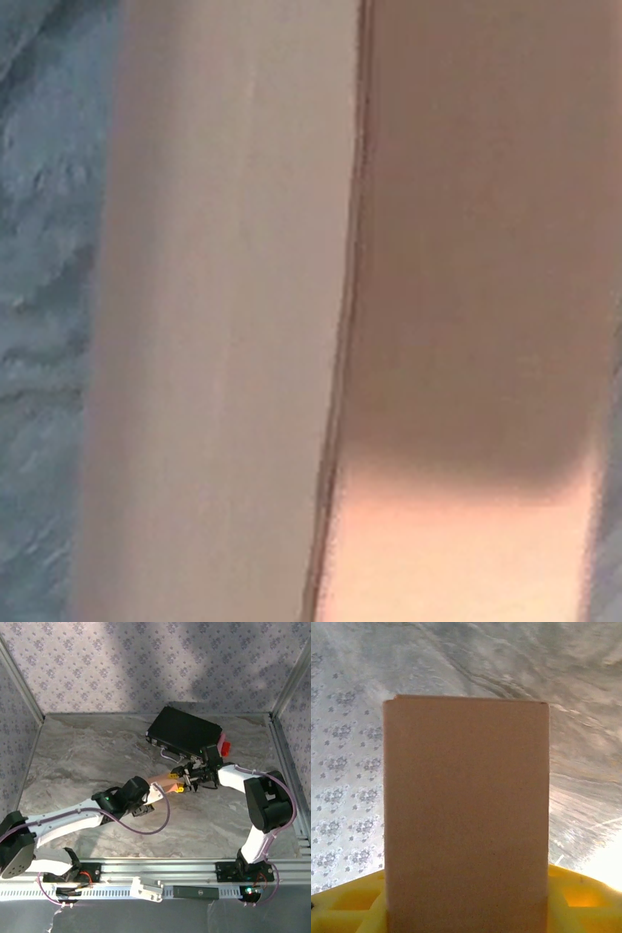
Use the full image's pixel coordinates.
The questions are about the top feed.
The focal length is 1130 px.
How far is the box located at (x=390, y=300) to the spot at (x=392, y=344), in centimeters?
The spot at (x=392, y=344) lies at a distance from the box located at (x=390, y=300) of about 0.4 centimeters.

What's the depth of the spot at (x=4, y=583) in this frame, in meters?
The spot at (x=4, y=583) lies at roughly 0.263 meters from the camera.

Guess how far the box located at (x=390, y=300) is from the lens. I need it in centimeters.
The distance from the camera to the box located at (x=390, y=300) is 9.7 centimeters.

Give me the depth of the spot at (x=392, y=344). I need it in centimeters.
Measured from the camera, the spot at (x=392, y=344) is 9.7 centimeters away.

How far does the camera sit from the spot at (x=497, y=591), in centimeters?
The depth of the spot at (x=497, y=591) is 10.1 centimeters.

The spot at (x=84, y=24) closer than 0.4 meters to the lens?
Yes.

